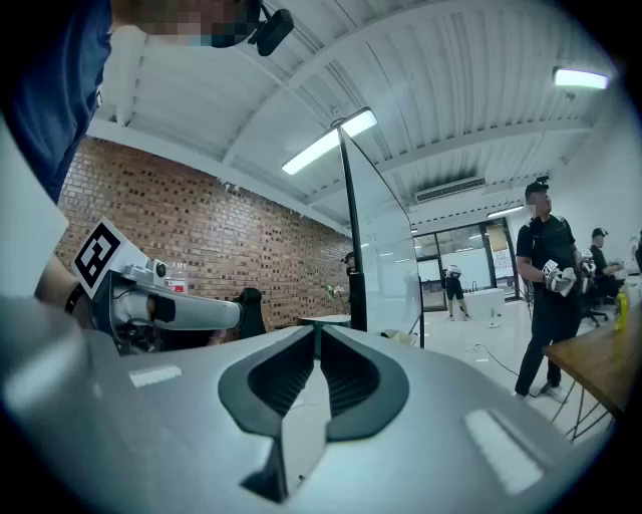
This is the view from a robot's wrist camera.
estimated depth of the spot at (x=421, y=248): 364 centimetres.
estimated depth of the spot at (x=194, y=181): 121 centimetres.
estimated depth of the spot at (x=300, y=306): 209 centimetres.
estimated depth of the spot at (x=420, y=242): 366 centimetres.
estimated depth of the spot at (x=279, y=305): 183 centimetres.
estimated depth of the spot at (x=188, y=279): 110 centimetres.
